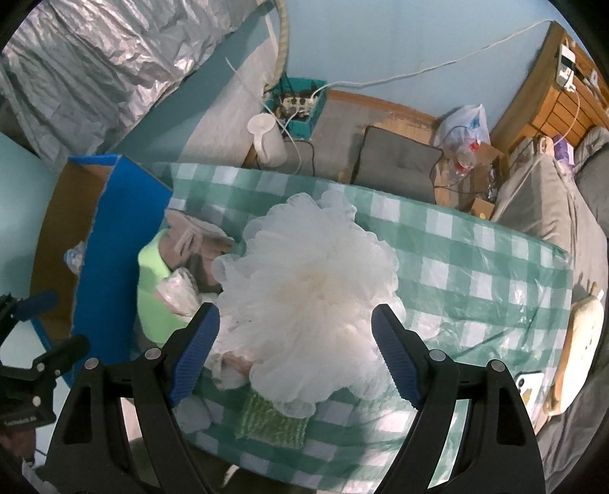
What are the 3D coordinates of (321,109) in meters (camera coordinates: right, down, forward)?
(0.143, -0.734, 1.101)

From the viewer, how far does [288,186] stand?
0.271 m

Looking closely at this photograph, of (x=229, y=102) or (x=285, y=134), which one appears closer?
(x=229, y=102)

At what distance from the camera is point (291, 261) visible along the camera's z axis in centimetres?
14.3

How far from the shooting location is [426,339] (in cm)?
20.7

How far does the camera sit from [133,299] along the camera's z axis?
0.262 meters

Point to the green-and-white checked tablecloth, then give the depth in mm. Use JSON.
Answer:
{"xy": [476, 274], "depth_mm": 210}

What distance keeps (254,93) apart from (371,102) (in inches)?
24.14

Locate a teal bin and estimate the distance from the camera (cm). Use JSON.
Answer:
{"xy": [301, 101], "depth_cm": 104.1}

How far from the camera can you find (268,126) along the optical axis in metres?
0.849

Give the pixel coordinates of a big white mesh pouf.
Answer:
(305, 300)

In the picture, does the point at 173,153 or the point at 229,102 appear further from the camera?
the point at 229,102

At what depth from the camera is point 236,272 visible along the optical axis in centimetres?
15.2

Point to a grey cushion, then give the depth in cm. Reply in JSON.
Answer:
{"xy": [396, 160], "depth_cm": 72.2}

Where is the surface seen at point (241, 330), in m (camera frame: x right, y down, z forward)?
(-0.035, 0.056, 0.144)

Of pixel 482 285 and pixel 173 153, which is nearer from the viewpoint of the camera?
pixel 482 285

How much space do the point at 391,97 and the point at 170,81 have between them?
1.052 meters

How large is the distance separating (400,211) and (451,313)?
0.424 ft

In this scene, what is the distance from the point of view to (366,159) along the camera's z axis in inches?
29.86

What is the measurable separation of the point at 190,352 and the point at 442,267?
0.816 feet

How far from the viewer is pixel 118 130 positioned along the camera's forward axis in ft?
1.251
